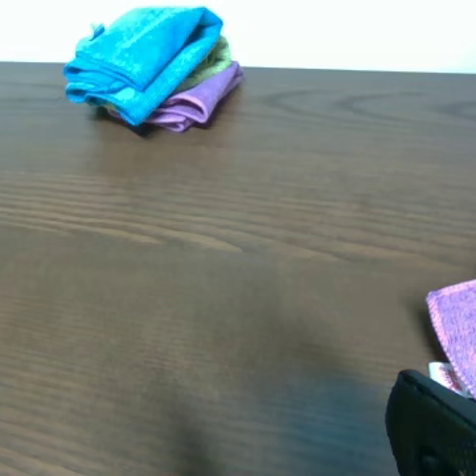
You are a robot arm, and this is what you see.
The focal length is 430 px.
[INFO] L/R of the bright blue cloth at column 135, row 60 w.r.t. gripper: left
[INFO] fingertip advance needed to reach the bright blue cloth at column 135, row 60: 14 in
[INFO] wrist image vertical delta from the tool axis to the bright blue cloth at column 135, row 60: up 2 in
